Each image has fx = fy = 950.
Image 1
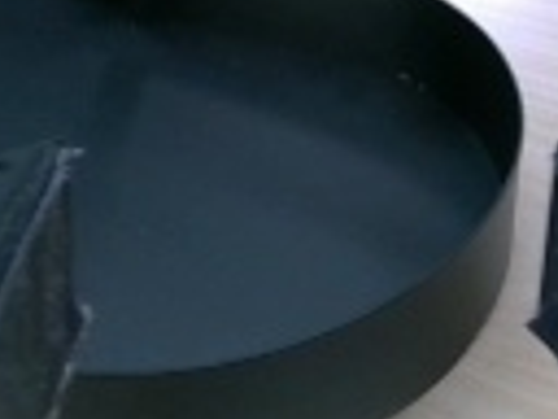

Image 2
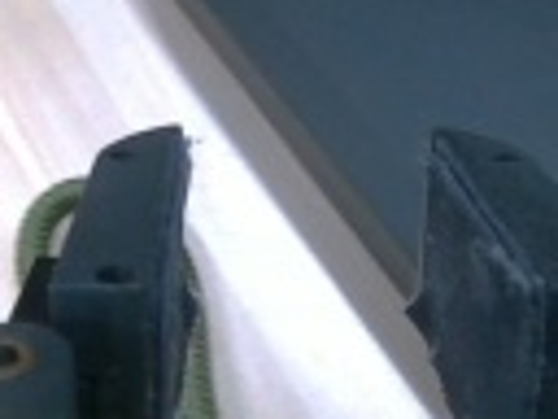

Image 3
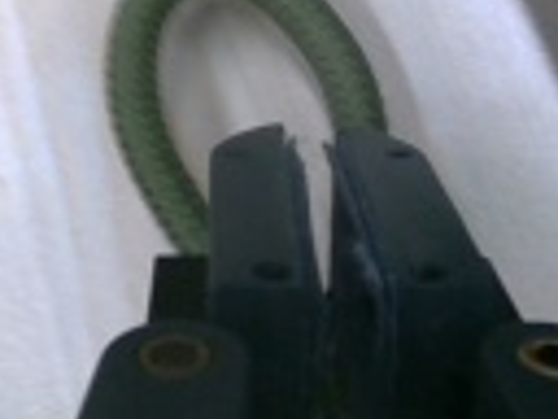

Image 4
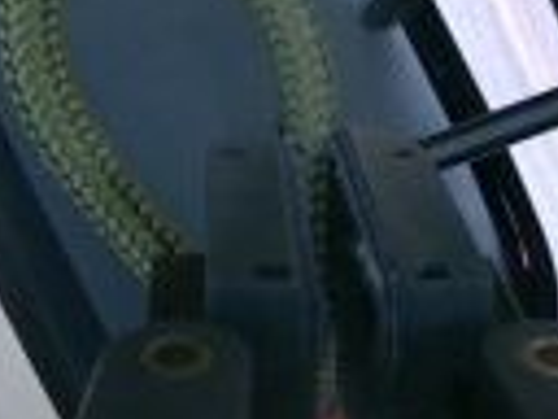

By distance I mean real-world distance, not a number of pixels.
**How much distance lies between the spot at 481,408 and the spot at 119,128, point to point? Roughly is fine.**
10 in

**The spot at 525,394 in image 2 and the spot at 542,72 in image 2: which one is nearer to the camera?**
the spot at 525,394 in image 2

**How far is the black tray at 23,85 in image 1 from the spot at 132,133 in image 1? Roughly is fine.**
2 in

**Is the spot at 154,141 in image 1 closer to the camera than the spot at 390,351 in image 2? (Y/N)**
N

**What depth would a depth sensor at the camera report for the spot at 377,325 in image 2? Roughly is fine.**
7 in

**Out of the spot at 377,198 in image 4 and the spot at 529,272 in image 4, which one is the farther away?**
the spot at 529,272 in image 4

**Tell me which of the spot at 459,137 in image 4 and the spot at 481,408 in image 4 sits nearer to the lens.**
the spot at 481,408 in image 4

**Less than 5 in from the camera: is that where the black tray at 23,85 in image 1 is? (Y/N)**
N

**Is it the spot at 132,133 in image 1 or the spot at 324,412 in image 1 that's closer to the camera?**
the spot at 324,412 in image 1

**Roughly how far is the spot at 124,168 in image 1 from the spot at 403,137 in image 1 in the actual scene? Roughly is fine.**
3 in

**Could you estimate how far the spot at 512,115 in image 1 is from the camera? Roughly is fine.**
8 in

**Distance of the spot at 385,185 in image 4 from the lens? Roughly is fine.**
4 in

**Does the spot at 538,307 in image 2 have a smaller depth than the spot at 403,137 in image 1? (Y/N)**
Y

